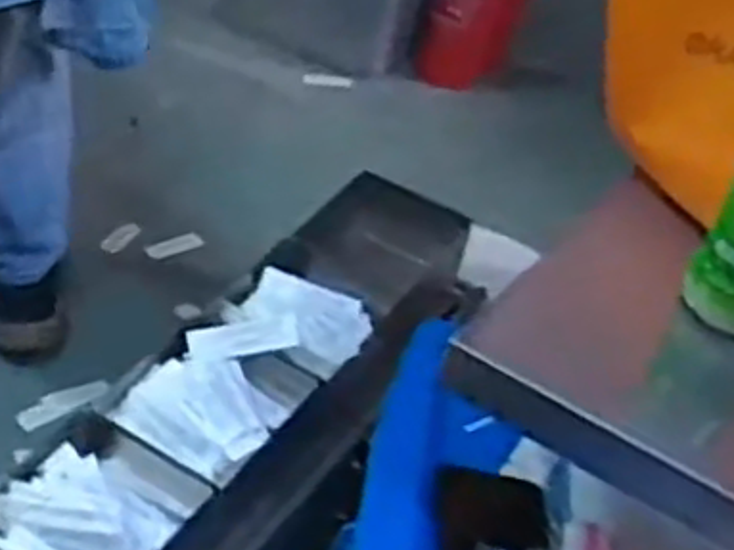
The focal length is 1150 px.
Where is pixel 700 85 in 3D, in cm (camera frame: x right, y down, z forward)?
(22.2, -13.0, 82.6)

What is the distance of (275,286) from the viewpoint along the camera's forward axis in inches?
41.49

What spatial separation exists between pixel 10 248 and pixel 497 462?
853 mm

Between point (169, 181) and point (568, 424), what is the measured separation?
4.136ft

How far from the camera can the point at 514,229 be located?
87.36 inches

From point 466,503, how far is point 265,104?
4.502 feet

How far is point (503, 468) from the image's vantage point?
914mm

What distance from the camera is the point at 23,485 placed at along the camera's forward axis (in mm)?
844

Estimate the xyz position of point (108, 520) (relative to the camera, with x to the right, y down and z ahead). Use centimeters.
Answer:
(-18.7, 17.7, 82.5)

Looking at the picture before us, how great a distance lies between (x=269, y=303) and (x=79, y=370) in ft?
1.84

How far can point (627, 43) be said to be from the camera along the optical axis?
2.980ft

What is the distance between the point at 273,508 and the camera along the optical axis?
1021mm

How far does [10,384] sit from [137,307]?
0.23 meters

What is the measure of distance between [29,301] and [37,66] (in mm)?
336

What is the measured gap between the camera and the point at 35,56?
1386 millimetres

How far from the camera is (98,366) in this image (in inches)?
59.80

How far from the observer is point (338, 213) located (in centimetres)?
128.5

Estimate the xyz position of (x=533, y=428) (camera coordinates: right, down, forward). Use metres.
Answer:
(0.095, 0.090, 0.713)
